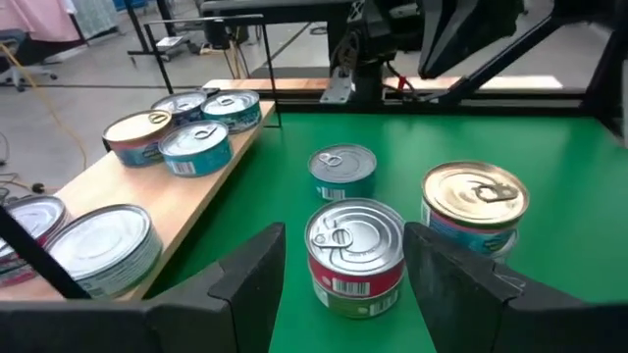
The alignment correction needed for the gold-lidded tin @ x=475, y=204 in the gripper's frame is 12.1 cm right and 5.4 cm down.
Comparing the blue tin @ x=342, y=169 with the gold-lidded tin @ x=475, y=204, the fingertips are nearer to the gold-lidded tin.
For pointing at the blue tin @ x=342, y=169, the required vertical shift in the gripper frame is down.
